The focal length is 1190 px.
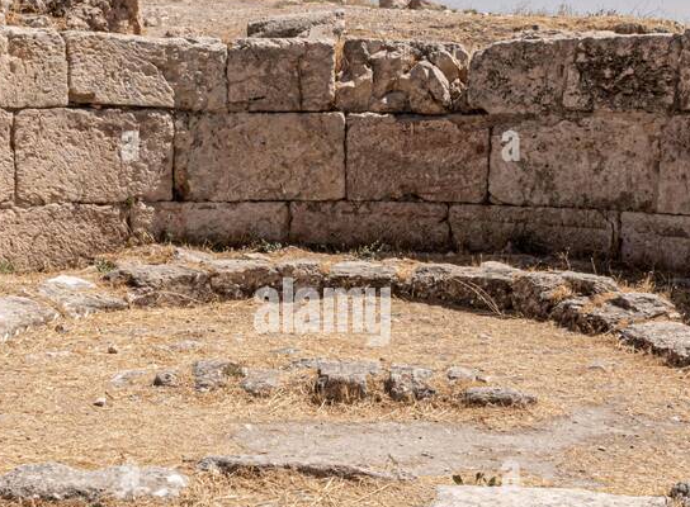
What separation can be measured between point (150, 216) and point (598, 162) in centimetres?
386

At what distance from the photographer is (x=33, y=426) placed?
597 centimetres

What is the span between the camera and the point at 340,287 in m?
9.58

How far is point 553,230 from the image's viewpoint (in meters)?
10.5

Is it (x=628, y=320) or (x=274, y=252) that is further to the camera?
(x=274, y=252)

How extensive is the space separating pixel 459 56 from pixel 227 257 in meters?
2.76

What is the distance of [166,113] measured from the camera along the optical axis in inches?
408

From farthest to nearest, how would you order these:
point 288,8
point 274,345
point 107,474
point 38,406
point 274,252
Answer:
point 288,8 → point 274,252 → point 274,345 → point 38,406 → point 107,474

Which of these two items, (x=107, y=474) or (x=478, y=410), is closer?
(x=107, y=474)

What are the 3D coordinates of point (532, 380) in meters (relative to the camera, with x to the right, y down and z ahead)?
(1.15, 0.79, 7.31)

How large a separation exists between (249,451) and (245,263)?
4274mm

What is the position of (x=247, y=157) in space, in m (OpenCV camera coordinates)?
(-0.85, -0.83, 10.53)

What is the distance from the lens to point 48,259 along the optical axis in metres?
9.94

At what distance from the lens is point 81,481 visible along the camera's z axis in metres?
4.91

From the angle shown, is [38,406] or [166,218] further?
[166,218]

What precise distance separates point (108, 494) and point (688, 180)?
649 centimetres

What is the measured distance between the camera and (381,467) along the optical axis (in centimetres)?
542

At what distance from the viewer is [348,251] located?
10.6 m

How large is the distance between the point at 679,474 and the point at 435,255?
5.07 meters

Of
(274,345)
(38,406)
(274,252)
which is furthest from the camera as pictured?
(274,252)

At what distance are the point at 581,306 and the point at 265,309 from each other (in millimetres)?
2366

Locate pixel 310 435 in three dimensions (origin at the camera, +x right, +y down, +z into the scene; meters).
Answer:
(-0.18, 0.92, 5.97)

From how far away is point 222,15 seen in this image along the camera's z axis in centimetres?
1733
